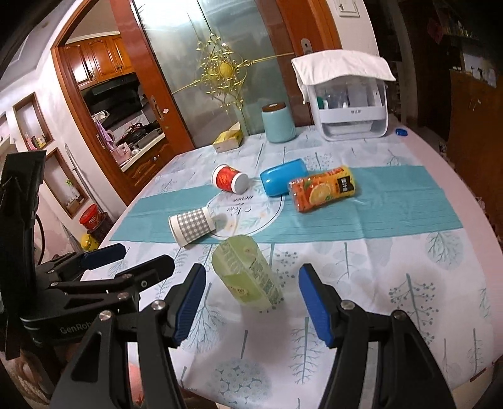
A grasp on the red paper cup seen at (226,178) requires a jaw opening of about 5.8 centimeters.
The longest measurement of the red paper cup seen at (226,178) is around 9.8 centimeters.
Along the camera's viewing axis, the red paper cup seen at (226,178) is 46.4 centimeters out.
